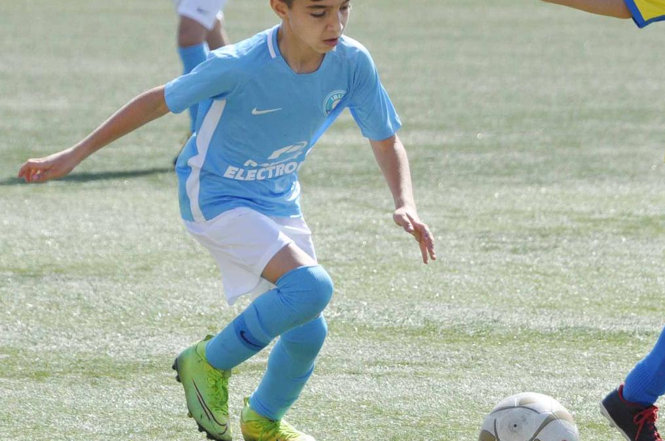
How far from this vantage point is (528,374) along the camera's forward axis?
35.5 ft

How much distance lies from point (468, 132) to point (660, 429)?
38.3ft

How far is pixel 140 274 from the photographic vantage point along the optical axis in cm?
1365

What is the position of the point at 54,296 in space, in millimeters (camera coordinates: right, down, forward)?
(-1122, 307, 12819)

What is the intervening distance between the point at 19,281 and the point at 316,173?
5.33 metres

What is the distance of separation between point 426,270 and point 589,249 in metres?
1.19

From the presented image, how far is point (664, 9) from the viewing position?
9190mm

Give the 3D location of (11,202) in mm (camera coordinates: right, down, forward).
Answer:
(-1696, -93, 16792)

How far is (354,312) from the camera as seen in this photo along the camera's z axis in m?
12.4

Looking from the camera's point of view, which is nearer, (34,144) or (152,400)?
(152,400)

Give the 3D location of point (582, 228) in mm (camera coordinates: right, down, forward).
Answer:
(1242, 42, 15662)

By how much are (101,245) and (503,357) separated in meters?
3.93

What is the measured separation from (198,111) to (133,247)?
5.24 metres

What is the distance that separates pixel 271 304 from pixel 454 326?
10.4 ft

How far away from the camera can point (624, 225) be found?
1581 cm

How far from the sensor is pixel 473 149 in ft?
65.6

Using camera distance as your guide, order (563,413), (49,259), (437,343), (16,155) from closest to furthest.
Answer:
(563,413)
(437,343)
(49,259)
(16,155)

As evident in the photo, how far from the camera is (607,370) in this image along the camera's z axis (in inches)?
430

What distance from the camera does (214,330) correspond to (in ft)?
39.7

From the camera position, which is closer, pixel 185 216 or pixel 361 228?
pixel 185 216

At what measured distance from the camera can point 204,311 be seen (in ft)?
41.1

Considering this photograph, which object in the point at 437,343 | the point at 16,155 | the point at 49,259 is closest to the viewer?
the point at 437,343
